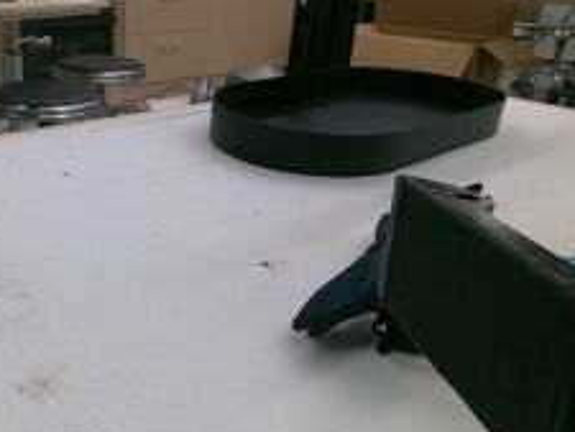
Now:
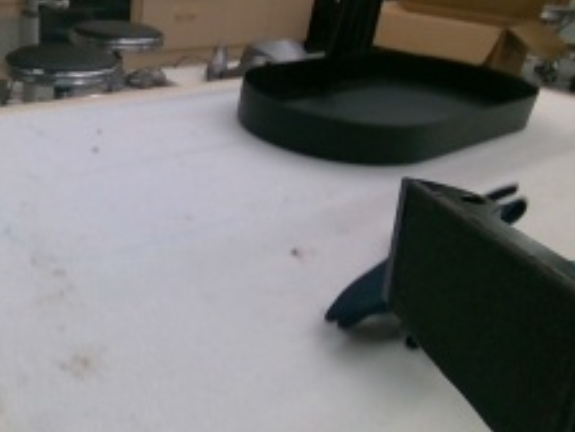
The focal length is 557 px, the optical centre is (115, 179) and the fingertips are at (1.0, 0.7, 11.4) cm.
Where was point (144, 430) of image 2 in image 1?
out of view
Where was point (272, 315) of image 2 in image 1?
[239, 327]
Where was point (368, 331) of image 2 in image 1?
[339, 338]
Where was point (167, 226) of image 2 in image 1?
[135, 244]
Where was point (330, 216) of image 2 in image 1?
[302, 226]
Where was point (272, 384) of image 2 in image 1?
[238, 397]
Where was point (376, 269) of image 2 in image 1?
[342, 276]
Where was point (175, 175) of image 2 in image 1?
[145, 194]
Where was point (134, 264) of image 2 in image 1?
[99, 283]
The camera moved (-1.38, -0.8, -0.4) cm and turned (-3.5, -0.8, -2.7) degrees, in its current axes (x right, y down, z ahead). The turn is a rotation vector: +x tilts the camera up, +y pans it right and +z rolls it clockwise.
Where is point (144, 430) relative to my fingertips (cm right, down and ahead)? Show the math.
Match in image 1: out of view, so can't triangulate
Depth ≈ 17.2 cm
Right of the camera = (x − centre x) × depth ÷ focal length = (144 − 115) × 17.2 ÷ 557 = 0.9 cm
Down from the camera = (y − centre y) × depth ÷ focal length = (430 − 179) × 17.2 ÷ 557 = 7.8 cm
Offset = (right, down, depth) − fingertips = (0.9, 7.8, 17.2) − (1.0, 0.7, 11.4) = (-0.1, 7.1, 5.8) cm
Would closing now pinch that exact spot? no
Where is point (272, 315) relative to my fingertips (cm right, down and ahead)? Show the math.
Match in image 1: (239, 327)
Lens distortion: small
Corrected for the turn = (239, 327) rotated by (3.5, 0.8, 2.7) degrees = (239, 297)
Disparity in x = 239 − 272 = -33 px
Pixels from centre = 239 − 115 = 124 px
Depth = (focal length × move right − pixels from centre × move ahead) ÷ disparity = (557 × (-1.38) − 124 × (-0.4)) ÷ (-33) = (-768.66 − (-49.6)) ÷ (-33) = -719.06 ÷ (-33) = 21.8 cm
Right of the camera = (x − centre x) × depth ÷ focal length = (272 − 115) × 21.8 ÷ 557 = 6.1 cm
Down from the camera = (y − centre y) × depth ÷ focal length = (315 − 179) × 21.8 ÷ 557 = 5.3 cm
Offset = (right, down, depth) − fingertips = (6.1, 5.3, 21.8) − (1.0, 0.7, 11.4) = (5.1, 4.6, 10.4) cm
Would closing now pinch that exact spot? no
